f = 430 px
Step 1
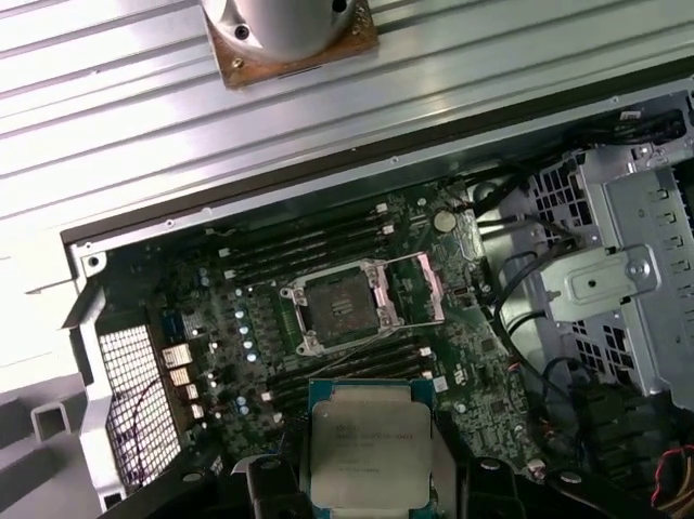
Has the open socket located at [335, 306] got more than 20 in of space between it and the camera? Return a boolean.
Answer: False
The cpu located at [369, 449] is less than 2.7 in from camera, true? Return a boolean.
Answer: False
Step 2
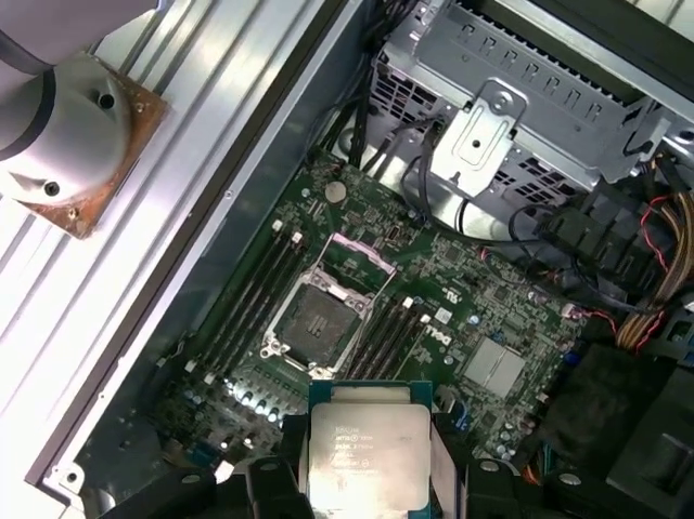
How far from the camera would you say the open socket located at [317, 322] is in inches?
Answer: Around 15.6 in
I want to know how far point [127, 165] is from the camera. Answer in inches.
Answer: Around 16.1 in
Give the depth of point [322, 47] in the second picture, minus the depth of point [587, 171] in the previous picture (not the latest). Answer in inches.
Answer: -2.9 in
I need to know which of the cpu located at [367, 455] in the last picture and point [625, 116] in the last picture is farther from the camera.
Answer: Point [625, 116] in the last picture
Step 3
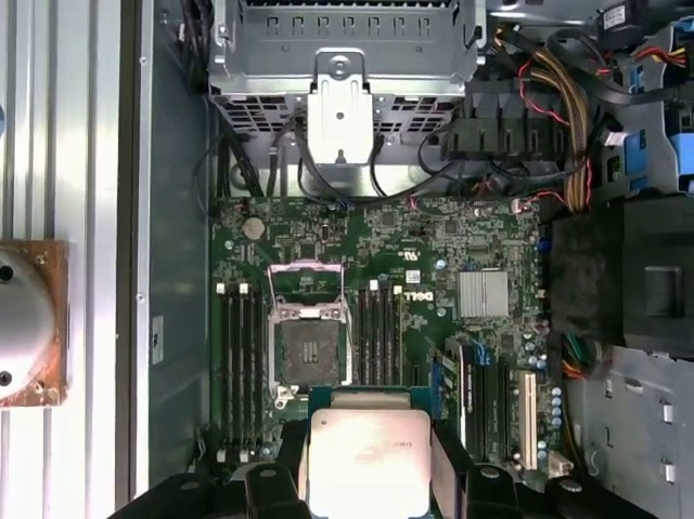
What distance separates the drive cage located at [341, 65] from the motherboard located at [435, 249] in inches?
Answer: Around 7.0 in
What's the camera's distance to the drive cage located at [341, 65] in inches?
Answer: Around 12.6 in
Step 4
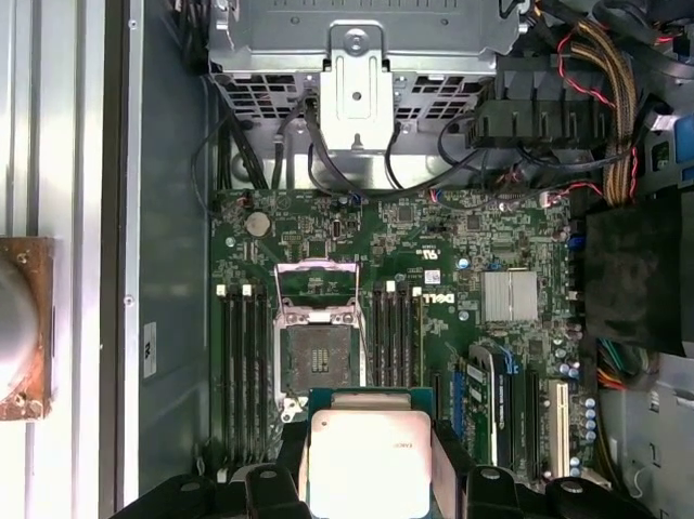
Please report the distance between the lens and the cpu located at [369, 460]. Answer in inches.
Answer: Around 5.9 in
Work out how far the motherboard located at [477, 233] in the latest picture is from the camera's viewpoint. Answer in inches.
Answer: Around 14.3 in
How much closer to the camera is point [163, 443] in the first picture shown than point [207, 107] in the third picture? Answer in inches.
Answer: 2.2 in
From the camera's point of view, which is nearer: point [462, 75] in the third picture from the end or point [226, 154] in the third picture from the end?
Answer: Point [226, 154] in the third picture from the end
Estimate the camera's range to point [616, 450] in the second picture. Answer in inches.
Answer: Around 11.4 in
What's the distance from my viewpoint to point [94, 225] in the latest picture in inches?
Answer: Around 14.9 in
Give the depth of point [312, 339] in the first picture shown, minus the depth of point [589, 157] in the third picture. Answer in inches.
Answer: 3.0 in
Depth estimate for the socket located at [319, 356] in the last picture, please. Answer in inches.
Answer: Around 14.0 in
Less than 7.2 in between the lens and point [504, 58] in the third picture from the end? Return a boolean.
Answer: False
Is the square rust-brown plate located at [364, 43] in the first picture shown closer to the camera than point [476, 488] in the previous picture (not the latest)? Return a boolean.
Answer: False
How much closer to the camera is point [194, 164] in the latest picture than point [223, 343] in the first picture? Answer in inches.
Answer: 3.2 in
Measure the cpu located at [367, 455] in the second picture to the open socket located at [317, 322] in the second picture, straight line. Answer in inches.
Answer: Around 9.8 in
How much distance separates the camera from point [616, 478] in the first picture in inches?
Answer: Around 12.9 in
